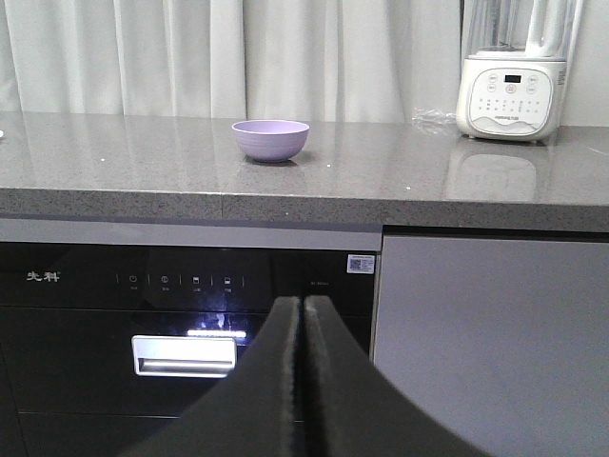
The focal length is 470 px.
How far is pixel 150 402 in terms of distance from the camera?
2.616 feet

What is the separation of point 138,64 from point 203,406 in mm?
1279

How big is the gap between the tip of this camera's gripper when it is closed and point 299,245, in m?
0.565

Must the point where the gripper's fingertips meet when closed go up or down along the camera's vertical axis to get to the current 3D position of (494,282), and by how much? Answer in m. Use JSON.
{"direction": "down", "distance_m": 0.067}

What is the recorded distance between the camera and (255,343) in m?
0.092

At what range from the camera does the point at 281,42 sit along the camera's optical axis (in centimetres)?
119.8

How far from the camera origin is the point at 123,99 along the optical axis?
1.243m

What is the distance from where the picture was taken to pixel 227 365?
76.6 cm

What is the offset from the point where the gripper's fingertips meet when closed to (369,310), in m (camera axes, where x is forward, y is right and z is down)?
(0.603, 0.100, 0.116)

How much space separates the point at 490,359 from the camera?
2.419ft

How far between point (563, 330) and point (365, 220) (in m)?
0.351

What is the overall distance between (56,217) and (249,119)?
0.667 meters

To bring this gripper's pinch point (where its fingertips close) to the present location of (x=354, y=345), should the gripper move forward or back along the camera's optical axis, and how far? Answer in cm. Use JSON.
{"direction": "back", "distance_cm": 2.7}

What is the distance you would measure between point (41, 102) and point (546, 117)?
3.995ft

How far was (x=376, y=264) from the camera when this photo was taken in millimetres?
696

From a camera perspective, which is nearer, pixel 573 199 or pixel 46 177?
pixel 573 199

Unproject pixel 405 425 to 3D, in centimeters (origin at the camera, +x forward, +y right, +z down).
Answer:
(6.6, 1.4, 2.9)

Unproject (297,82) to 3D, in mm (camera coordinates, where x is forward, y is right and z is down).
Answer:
(1219, -17, -342)

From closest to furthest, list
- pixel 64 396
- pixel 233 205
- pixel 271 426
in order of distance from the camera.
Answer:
pixel 271 426 < pixel 233 205 < pixel 64 396

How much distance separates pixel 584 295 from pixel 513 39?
1.998ft

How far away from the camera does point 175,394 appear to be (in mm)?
790

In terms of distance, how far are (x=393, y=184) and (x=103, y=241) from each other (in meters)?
0.432

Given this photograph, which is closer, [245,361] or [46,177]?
[245,361]

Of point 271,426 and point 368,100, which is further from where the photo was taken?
point 368,100

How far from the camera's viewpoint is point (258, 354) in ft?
0.288

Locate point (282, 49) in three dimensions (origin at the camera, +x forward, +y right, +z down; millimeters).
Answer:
(1202, -55, -421)

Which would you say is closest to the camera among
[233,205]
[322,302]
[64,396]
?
[322,302]
